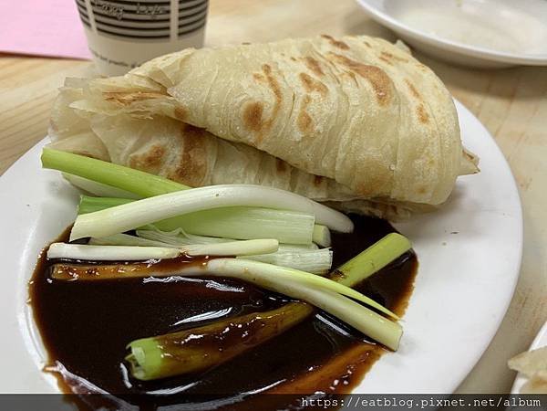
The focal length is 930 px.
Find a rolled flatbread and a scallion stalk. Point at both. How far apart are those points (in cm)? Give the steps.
Rolled flatbread: at (280, 123), depth ≈ 35.0 cm
Scallion stalk: at (199, 204), depth ≈ 34.4 cm
Gap across the image ≈ 4.3 cm
Depth gap = 35.0 − 34.4 = 0.6 cm
Total distance = √(gap across the image² + depth gap²) = √(4.3² + 0.6²) = 4.3 cm
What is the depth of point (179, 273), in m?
0.333
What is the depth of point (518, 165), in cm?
42.3
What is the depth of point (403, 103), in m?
0.362
